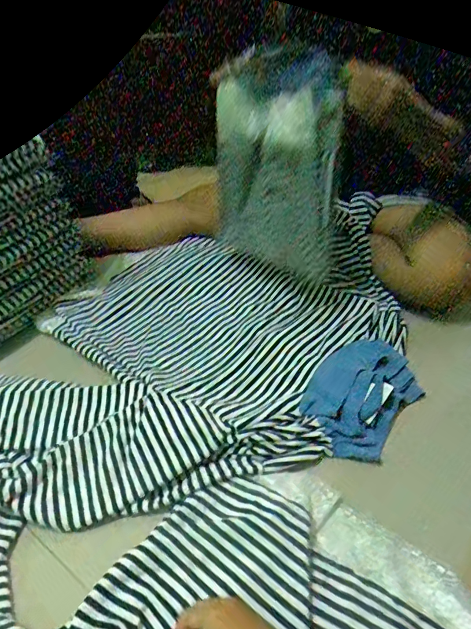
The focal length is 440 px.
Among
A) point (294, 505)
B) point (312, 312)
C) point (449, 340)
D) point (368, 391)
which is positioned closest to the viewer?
point (294, 505)

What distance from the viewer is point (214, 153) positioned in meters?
0.793

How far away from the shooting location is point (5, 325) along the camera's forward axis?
771 millimetres

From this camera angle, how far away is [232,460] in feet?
1.890

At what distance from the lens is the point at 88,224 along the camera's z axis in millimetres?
839

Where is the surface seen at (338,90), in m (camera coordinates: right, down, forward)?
(0.137, -0.299, 0.587)

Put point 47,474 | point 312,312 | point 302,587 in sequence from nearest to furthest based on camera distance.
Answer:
1. point 302,587
2. point 47,474
3. point 312,312

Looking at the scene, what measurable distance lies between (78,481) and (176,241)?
1.675ft

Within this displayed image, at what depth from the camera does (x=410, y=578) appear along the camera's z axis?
48.5 cm

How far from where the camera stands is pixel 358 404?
62.0 centimetres

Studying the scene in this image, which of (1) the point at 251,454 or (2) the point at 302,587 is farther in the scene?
(1) the point at 251,454

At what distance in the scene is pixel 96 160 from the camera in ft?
2.624

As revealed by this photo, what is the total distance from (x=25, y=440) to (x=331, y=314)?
0.538 meters

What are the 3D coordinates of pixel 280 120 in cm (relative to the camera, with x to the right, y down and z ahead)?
(7.0, -30.1, 68.2)

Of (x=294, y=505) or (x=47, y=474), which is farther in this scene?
(x=47, y=474)

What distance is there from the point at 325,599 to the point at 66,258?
69.3cm

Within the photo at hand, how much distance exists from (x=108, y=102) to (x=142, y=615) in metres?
0.757

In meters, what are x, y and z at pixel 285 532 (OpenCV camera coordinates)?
(0.057, 0.247, 0.498)

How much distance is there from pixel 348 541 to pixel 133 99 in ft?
2.485

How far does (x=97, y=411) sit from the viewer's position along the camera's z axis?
0.636 m

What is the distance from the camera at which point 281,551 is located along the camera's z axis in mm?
487

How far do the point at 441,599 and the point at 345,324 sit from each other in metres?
0.440

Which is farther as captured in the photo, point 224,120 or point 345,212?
point 345,212
